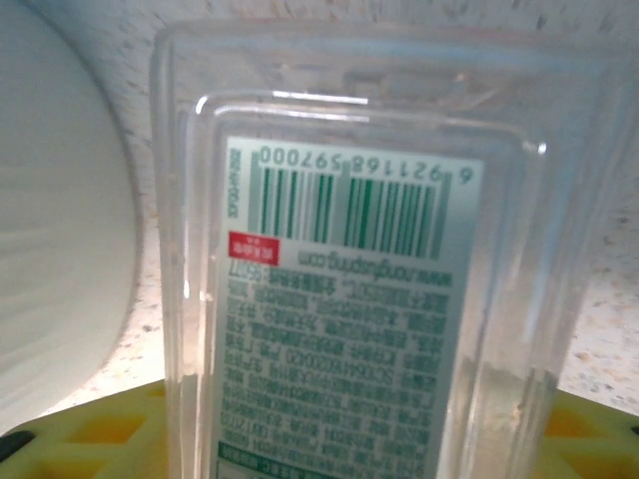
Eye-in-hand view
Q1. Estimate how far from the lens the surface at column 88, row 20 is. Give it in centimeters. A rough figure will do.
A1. 16 cm.

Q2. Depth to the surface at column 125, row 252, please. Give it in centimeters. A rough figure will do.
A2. 17 cm.

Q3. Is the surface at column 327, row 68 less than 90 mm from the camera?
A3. Nope.

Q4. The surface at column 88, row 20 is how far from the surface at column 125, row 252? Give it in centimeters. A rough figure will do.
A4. 10 cm.

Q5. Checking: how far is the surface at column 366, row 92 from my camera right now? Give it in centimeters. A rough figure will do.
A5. 13 cm.

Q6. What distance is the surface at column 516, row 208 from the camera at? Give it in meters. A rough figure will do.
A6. 0.12 m.

